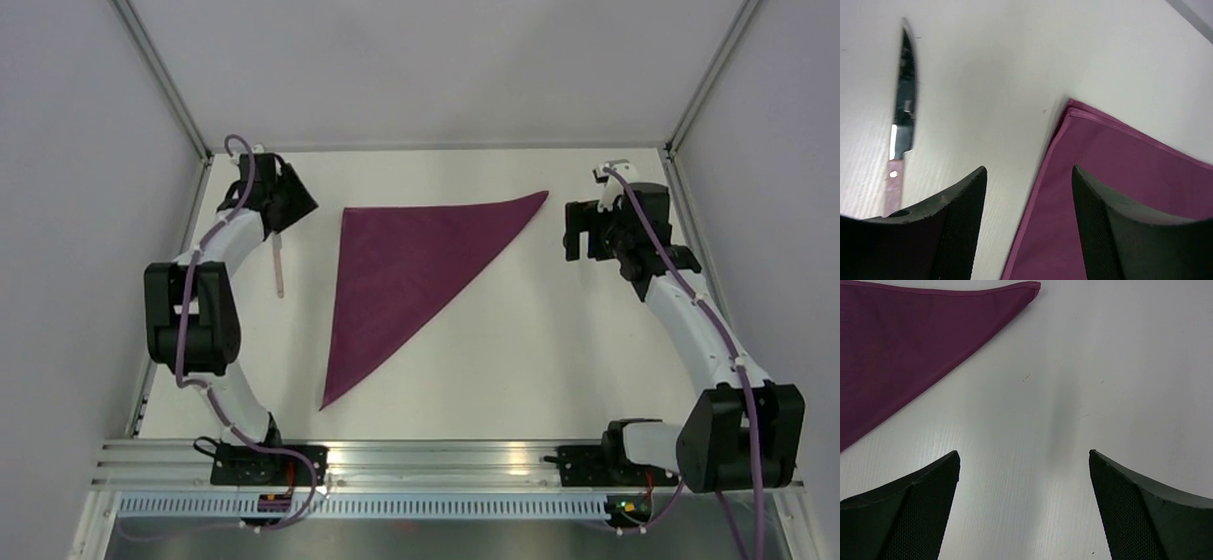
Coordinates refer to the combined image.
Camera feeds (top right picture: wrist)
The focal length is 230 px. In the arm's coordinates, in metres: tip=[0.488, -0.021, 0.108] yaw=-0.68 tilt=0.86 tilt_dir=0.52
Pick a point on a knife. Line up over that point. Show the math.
Knife: pixel (903, 99)
Where the gripper would land: (993, 151)
Error right in the image ~ -0.080 m
Error up in the image ~ 0.051 m
Image right, in the arm's axes = (cos(yaw), sin(yaw)) = (cos(-0.68), sin(-0.68)) = (0.778, -0.629)
Image up, in the arm's axes = (-sin(yaw), cos(yaw)) = (0.629, 0.778)
Move = error right * image right + error up * image up = -0.080 * (0.778, -0.629) + 0.051 * (0.629, 0.778) = (-0.030, 0.090) m
New position = tip + move = (0.488, -0.021) + (-0.030, 0.090) = (0.458, 0.069) m
Distance to move = sqrt((-0.030)**2 + 0.090**2) = 0.095 m
Lined up before the move (within 0.02 m)? 0.095 >= 0.02, so no
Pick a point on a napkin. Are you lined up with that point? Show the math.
Napkin: pixel (1131, 175)
Where the gripper would land: (993, 151)
Error right in the image ~ 0.198 m
Error up in the image ~ -0.047 m
Image right, in the arm's axes = (cos(yaw), sin(yaw)) = (cos(-0.68), sin(-0.68)) = (0.778, -0.629)
Image up, in the arm's axes = (-sin(yaw), cos(yaw)) = (0.629, 0.778)
Move = error right * image right + error up * image up = 0.198 * (0.778, -0.629) + (-0.047) * (0.629, 0.778) = (0.124, -0.161) m
New position = tip + move = (0.488, -0.021) + (0.124, -0.161) = (0.612, -0.182) m
Distance to move = sqrt(0.124**2 + (-0.161)**2) = 0.203 m
Lined up (within 0.02 m)? 0.203 >= 0.02, so no
